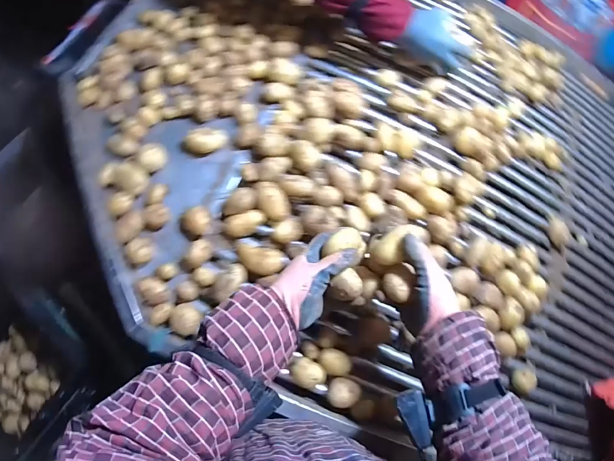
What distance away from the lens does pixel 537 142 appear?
0.657 meters

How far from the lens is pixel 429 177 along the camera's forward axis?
602mm

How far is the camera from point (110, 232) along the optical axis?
527 mm

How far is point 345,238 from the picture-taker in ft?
1.491

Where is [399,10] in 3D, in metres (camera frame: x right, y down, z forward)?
(0.159, -0.355, 0.531)

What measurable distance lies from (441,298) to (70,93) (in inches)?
26.89

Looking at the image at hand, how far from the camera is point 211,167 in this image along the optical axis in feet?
1.952

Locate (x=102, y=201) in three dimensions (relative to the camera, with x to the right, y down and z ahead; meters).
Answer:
(-0.322, -0.046, 0.536)

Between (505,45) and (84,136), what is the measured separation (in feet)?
3.001

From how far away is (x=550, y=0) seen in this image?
81.3cm

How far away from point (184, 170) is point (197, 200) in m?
0.055

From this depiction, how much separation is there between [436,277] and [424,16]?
0.437 meters

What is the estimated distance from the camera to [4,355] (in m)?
0.637

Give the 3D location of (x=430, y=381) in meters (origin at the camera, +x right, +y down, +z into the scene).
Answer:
(0.138, 0.163, 0.376)

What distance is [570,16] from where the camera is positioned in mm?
812

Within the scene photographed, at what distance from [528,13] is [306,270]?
1103 mm

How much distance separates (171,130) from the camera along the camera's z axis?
63.1cm
